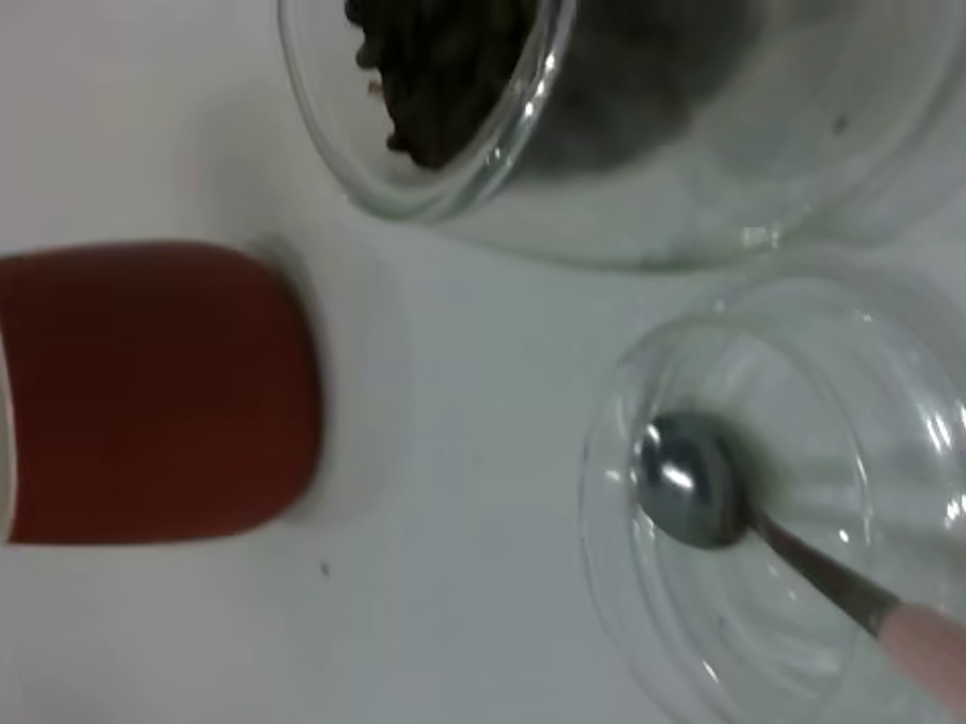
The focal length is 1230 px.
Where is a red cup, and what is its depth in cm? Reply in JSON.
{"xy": [141, 400], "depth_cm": 34.1}
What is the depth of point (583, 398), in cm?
27.7
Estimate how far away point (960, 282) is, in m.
0.20
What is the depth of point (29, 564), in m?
0.73
